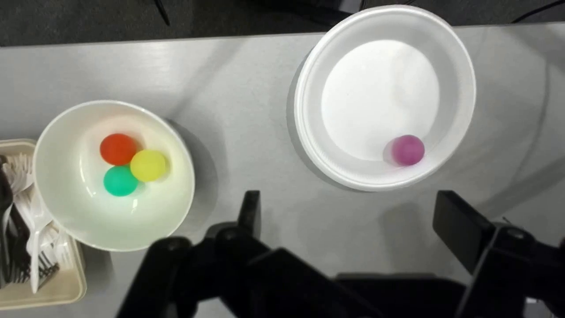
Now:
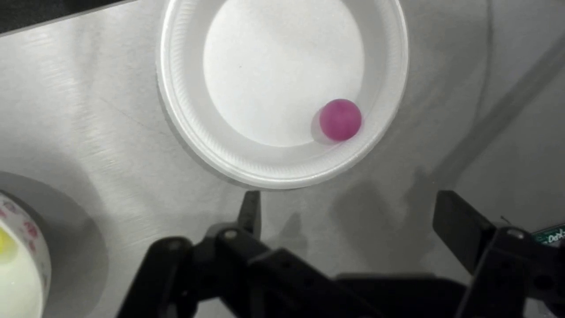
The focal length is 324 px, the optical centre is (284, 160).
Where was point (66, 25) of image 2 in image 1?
[247, 41]
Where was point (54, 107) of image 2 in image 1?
[221, 90]
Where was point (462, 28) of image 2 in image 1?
[520, 107]
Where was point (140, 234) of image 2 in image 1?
[242, 190]
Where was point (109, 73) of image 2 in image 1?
[261, 78]
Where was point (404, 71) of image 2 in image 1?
[466, 128]
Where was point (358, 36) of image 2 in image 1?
[437, 94]
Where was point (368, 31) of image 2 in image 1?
[446, 92]
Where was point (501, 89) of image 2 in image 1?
[541, 162]
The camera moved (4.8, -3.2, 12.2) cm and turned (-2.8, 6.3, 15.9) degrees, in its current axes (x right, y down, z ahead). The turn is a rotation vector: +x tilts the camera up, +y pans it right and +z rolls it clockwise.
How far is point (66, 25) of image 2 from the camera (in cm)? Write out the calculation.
Same point in image 1: (247, 41)
Lens distortion: small
Corrected for the turn = (247, 41) rotated by (2.8, -6.3, -15.9) degrees = (175, 40)
Disparity in x = 175 - 66 = 109 px
Pixels from centre = 175 - 284 = -109 px
Depth = (focal length × move right - pixels from centre × move ahead) / disparity = (324 × 4.8 - (-109) × 12.2) / 109 = (1555.2 - (-1329.8)) / 109 = 2885 / 109 = 26.5 cm
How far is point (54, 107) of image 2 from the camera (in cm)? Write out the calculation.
Same point in image 1: (221, 90)
Lens distortion: small
Corrected for the turn = (221, 90) rotated by (2.8, -6.3, -15.9) degrees = (163, 97)
Disparity in x = 163 - 54 = 109 px
Pixels from centre = 163 - 284 = -121 px
Depth = (focal length × move right - pixels from centre × move ahead) / disparity = (324 × 4.8 - (-121) × 12.2) / 109 = (1555.2 - (-1476.2)) / 109 = 3031.4 / 109 = 27.8 cm
